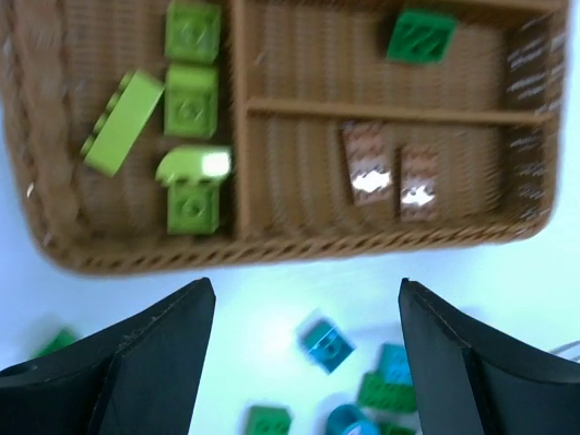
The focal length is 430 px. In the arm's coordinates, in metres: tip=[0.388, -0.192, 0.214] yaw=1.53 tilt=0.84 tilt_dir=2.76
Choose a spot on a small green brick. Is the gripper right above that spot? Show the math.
Small green brick: pixel (268, 428)
Going straight down, the gripper lands at: (237, 246)
Gap right in the picture ≈ 0.030 m
Gap up in the picture ≈ -0.160 m
Picture right, in the arm's axes = (cos(yaw), sin(yaw)) = (cos(1.53), sin(1.53)) = (0.041, 0.999)
Picture up, in the arm's axes = (-sin(yaw), cos(yaw)) = (-0.999, 0.041)
Move = gap right × picture right + gap up × picture up = 0.030 × (0.041, 0.999) + (-0.160) × (-0.999, 0.041) = (0.161, 0.023) m
New position = tip + move = (0.388, -0.192) + (0.161, 0.023) = (0.549, -0.169) m
Distance to move = √(0.161² + 0.023²) = 0.163 m
Lined up (within 0.02 m)? 0.163 ≥ 0.02, so no
